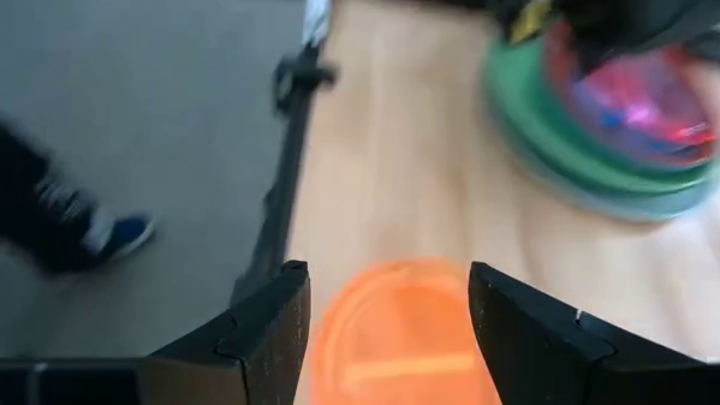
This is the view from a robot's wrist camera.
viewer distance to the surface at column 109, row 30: 1504 mm
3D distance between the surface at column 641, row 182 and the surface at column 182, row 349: 391 mm
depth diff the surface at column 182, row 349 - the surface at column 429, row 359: -212 mm
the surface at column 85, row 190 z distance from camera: 1169 mm
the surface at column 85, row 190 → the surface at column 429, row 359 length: 1265 mm
